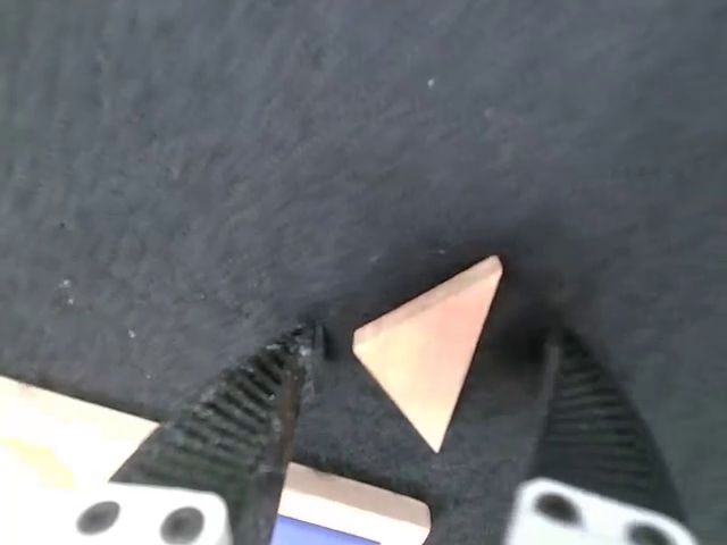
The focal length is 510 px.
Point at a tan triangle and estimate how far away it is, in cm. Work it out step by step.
Location: (417, 349)
Opposite edges: (373, 321), (472, 356)
Span in the image = √((472 - 373)² + (356 - 321)²) = 105 px
True span ≈ 2.2 cm
Distance from the camera = focal length × true span / span in the image = 510 × 2.2 / 105 = 10.7 cm
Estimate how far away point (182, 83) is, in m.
0.10
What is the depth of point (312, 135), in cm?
9.9
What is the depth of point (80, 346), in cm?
12.3
